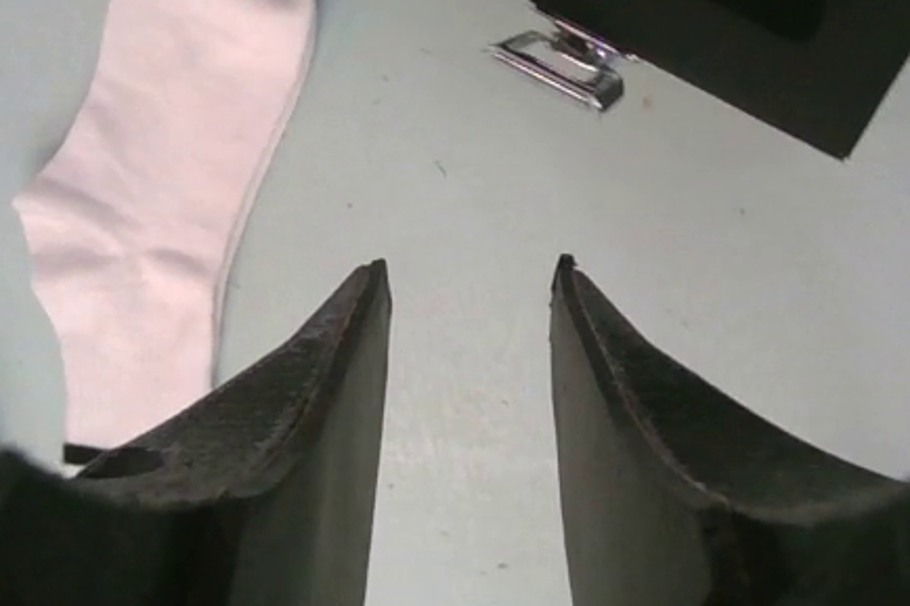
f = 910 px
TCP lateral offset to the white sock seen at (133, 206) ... left 0.13 m
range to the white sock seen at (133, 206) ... 0.35 m
